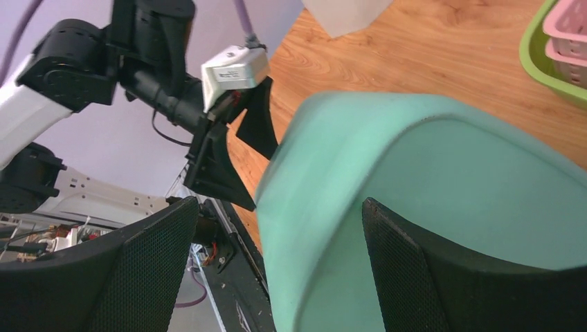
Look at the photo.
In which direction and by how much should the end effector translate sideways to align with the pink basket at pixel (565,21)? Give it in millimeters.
260 millimeters right
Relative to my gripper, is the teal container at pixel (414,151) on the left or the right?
Right
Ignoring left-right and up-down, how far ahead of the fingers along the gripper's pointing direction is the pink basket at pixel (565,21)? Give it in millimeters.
198 millimeters
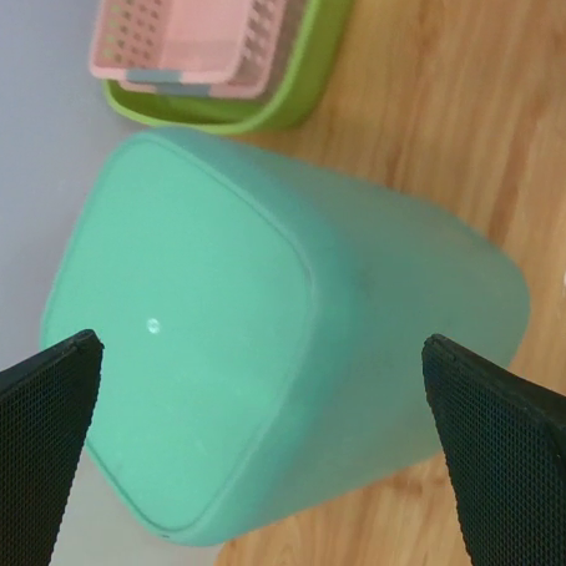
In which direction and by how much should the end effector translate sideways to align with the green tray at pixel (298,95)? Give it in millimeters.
26 millimeters right
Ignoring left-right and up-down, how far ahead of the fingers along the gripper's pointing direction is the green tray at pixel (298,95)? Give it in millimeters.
340 millimeters
